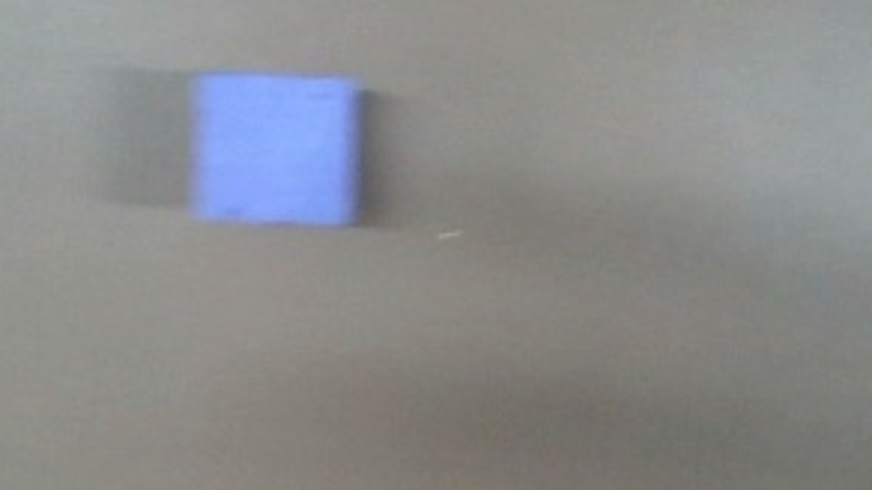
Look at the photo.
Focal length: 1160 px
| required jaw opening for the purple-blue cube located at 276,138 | 2.6 in |
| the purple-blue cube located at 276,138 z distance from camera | 18.3 in |
